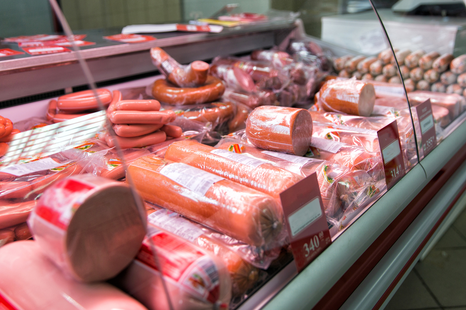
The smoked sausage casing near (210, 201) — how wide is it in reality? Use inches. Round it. 3 in
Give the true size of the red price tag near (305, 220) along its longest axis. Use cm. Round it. 12 cm
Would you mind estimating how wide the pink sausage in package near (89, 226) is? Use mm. 115 mm
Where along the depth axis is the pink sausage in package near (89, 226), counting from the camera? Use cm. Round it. 48 cm
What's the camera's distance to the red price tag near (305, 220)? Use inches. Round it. 24 in
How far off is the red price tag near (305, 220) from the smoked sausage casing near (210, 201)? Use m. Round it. 0.13 m
